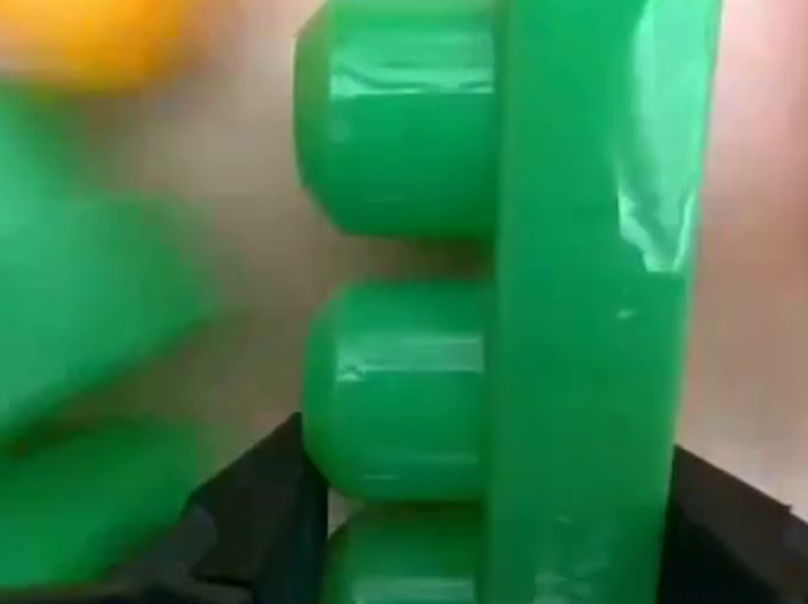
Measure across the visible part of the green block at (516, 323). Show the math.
Physical size ≈ 3.6 cm
Endpoints: (333, 305), (682, 340)
Apparent size = sqrt((682 - 333)^2 + (340 - 305)^2) = 351 px
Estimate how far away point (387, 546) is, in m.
0.09
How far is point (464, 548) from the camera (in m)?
0.08
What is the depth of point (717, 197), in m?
0.10
